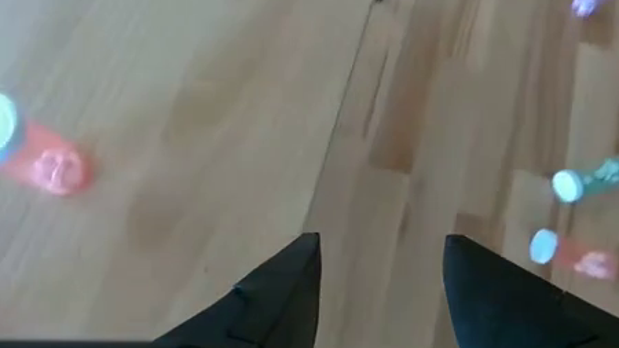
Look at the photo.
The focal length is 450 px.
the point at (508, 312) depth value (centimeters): 7.1
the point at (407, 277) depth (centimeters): 35.1
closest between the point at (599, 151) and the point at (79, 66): point at (79, 66)
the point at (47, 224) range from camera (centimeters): 21.5
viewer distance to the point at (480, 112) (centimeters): 38.7
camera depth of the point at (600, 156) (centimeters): 37.5
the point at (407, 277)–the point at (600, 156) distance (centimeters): 20.8
